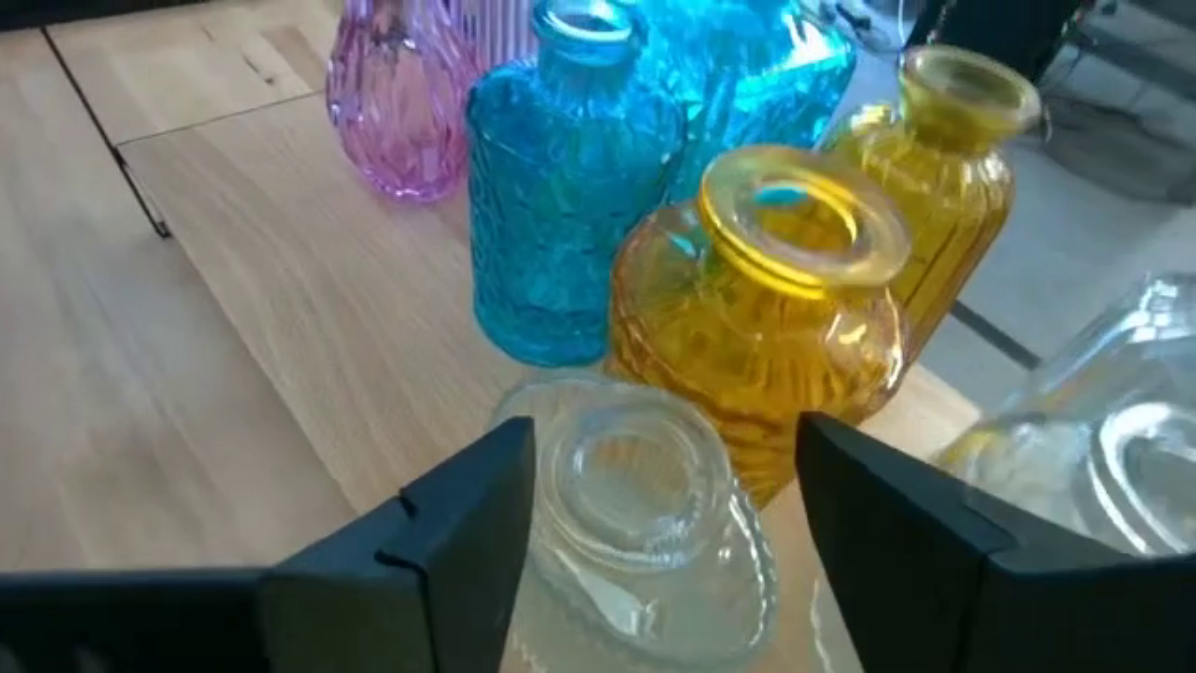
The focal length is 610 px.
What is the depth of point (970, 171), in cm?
15.3
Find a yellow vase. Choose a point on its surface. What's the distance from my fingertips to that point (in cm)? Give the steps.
Where the fingertips would meet: at (667, 442), depth ≈ 10.9 cm
Yellow vase: at (776, 298), depth ≈ 12.4 cm
Ahead = object depth - fingertip depth = 12.4 - 10.9 = 1.5 cm
Right of the fingertips ≈ 2.4 cm
Down from the fingertips ≈ -2.7 cm
Distance = √(ahead² + right² + down²) = √(1.5² + 2.4² + (-2.7)²) = 3.9 cm
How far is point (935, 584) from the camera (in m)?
0.066
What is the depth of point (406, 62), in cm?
22.3
